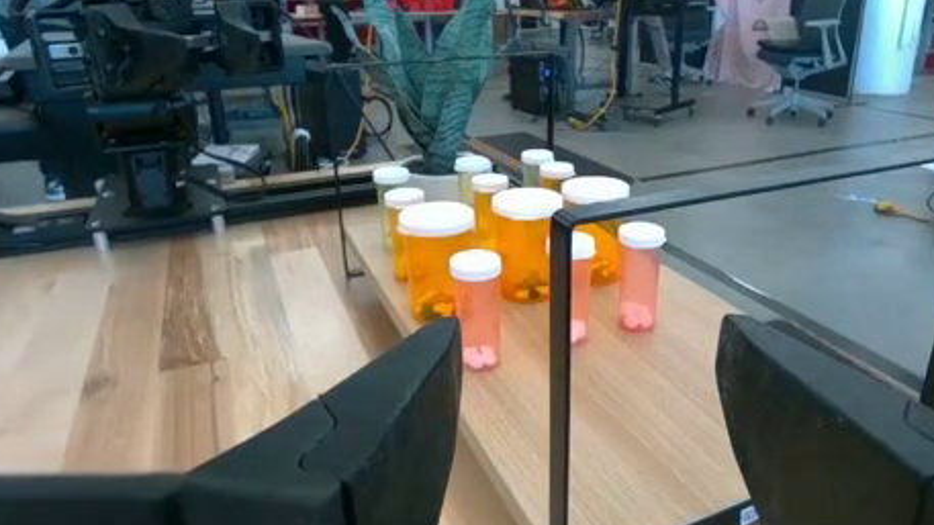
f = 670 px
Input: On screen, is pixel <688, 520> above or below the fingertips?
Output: In the image, pixel <688, 520> is below the fingertips.
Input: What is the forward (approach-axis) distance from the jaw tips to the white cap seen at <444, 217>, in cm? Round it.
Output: Around 27 cm forward.
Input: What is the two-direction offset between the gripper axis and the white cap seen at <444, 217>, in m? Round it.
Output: To center the white cap seen at <444, 217> on the tool axis, the gripper moves 0.06 m to the left and 0.07 m down.
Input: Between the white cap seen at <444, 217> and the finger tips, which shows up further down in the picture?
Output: The finger tips are further down in the picture.
